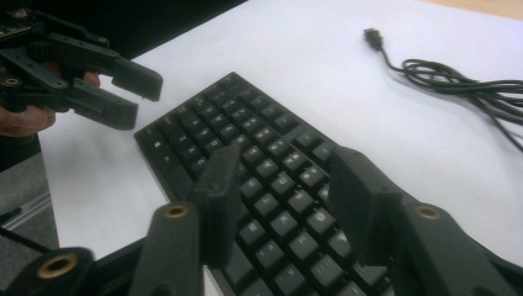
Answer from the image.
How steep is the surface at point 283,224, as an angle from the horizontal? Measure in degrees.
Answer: 2
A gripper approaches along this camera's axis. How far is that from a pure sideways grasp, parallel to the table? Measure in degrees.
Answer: 49
